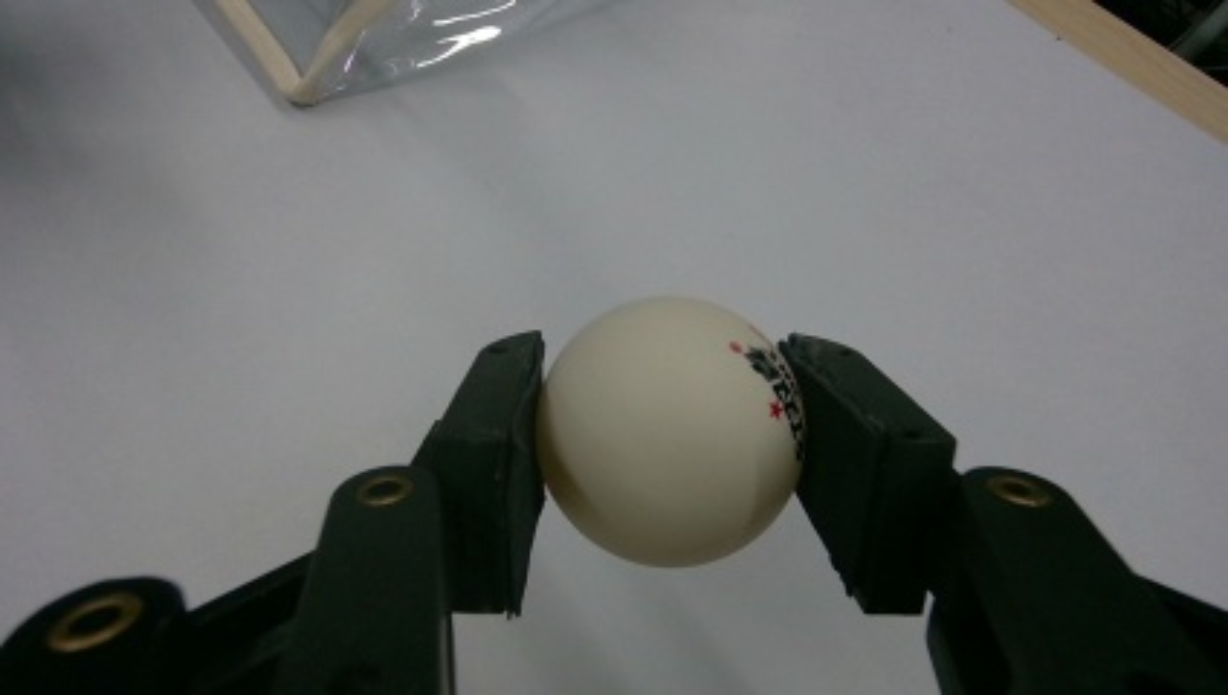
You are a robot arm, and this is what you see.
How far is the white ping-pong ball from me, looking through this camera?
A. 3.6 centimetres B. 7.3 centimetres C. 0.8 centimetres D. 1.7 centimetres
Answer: B
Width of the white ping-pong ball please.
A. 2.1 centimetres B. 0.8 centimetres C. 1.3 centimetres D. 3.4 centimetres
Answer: D
